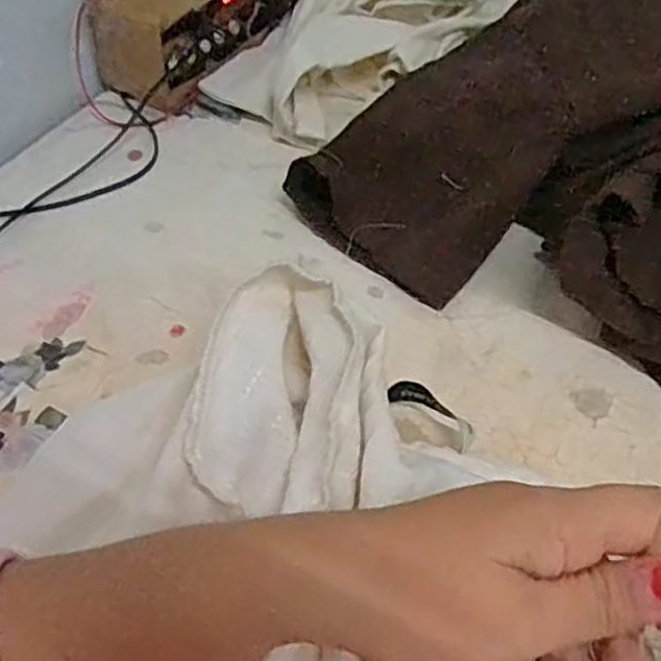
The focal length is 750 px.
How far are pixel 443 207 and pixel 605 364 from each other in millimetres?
135

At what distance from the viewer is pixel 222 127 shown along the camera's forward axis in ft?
1.854

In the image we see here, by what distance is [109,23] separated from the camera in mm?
558

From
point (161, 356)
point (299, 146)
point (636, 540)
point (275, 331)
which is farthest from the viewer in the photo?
point (299, 146)

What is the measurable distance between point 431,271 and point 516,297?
56 millimetres

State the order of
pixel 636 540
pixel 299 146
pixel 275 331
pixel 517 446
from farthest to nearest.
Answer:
1. pixel 299 146
2. pixel 517 446
3. pixel 275 331
4. pixel 636 540

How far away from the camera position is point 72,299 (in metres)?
0.468

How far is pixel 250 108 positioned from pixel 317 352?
28.6cm

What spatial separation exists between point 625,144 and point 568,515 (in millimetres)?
284

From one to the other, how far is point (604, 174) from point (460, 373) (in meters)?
0.141

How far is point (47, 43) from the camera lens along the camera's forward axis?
0.544 meters

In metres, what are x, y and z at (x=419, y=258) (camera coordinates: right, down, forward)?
(0.056, -0.045, 0.467)

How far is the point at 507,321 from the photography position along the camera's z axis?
1.485ft

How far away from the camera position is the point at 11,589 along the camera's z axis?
251 mm

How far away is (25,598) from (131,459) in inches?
5.14

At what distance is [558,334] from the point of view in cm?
44.7

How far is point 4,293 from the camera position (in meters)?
0.467

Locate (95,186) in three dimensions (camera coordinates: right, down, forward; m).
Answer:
(-0.169, -0.104, 0.533)

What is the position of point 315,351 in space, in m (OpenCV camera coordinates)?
(-0.007, 0.010, 0.359)

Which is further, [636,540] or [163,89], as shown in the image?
[163,89]

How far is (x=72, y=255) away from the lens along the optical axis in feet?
1.604

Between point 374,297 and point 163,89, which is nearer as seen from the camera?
point 374,297
